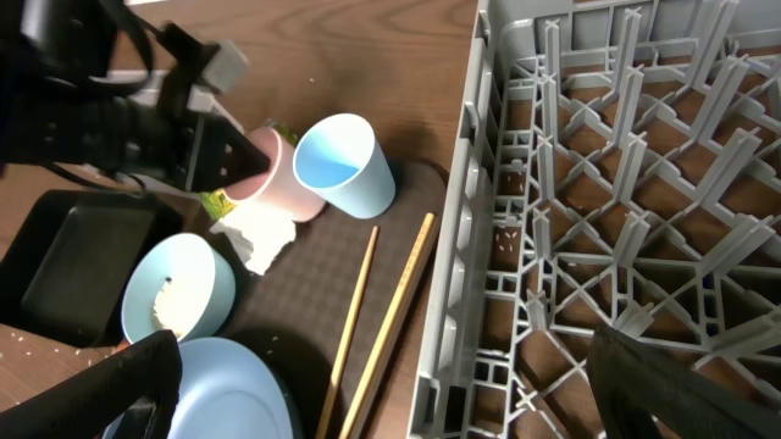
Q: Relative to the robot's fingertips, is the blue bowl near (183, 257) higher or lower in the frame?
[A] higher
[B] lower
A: [A]
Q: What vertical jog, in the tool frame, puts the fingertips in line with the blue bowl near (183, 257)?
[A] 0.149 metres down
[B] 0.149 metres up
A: [A]
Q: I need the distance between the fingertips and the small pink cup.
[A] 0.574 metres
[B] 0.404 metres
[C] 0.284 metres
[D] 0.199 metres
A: [C]
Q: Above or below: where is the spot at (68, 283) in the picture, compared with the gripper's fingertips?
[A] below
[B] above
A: [B]
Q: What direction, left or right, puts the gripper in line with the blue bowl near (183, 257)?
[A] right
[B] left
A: [B]
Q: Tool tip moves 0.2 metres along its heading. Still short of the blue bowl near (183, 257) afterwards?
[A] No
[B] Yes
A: [B]
